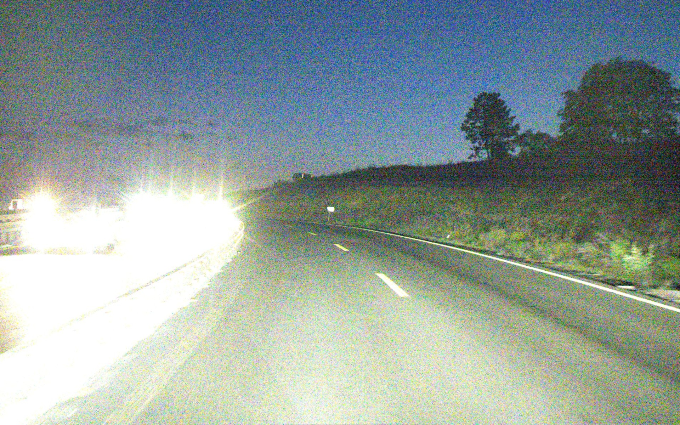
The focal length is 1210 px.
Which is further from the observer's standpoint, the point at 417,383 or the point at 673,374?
the point at 673,374

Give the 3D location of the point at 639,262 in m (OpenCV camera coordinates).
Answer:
(6.56, 1.18, 26.35)

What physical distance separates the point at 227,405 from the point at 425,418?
1.57 metres

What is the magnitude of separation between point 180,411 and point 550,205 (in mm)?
58949

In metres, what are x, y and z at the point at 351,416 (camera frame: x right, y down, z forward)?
(0.10, 1.49, 8.75)

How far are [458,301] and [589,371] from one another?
26.6 feet

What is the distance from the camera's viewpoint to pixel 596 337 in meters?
14.3

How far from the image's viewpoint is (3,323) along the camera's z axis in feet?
48.7

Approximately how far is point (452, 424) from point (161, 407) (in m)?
2.18

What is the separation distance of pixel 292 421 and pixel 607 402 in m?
2.62

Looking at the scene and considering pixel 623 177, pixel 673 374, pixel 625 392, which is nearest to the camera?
pixel 625 392

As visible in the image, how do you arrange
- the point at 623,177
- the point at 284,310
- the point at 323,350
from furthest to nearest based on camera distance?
the point at 623,177
the point at 284,310
the point at 323,350

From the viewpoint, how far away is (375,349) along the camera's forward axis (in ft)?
42.0

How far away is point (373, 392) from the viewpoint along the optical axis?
9.86m

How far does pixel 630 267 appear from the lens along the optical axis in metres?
27.5

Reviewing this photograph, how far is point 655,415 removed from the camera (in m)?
8.96

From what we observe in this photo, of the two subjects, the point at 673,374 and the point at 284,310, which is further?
the point at 284,310

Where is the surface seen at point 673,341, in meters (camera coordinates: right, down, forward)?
(3.91, 1.54, 14.14)

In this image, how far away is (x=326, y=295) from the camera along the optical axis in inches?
795

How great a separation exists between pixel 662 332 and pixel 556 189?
181 feet

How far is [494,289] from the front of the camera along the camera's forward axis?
22210mm

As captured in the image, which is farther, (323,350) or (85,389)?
(323,350)

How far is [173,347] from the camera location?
41.7 ft
